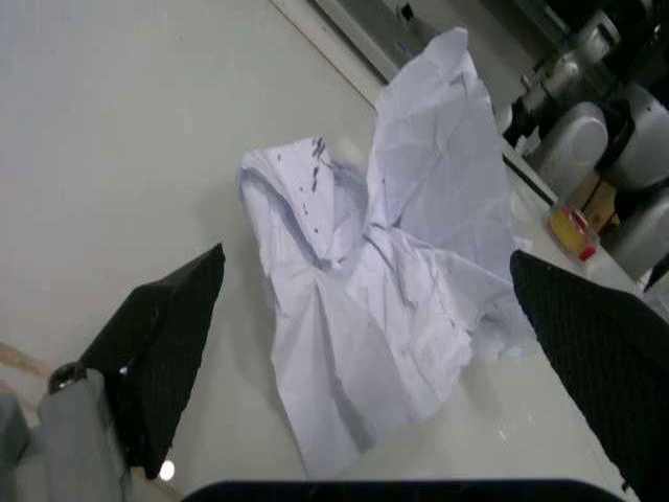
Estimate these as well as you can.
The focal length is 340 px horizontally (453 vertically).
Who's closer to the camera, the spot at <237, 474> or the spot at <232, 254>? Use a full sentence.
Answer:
Of the spot at <237, 474> and the spot at <232, 254>, the shallower in depth is the spot at <237, 474>.
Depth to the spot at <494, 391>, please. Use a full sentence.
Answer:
From the lens, the spot at <494, 391> is about 8.1 in away.
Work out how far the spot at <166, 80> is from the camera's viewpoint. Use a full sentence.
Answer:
In camera coordinates, the spot at <166, 80> has a depth of 8.0 in.
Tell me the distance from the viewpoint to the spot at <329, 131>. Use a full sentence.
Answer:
As far as I can tell, the spot at <329, 131> is 10.9 in from the camera.
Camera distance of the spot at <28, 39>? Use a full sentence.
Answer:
The distance between the camera and the spot at <28, 39> comes out to 6.5 in.
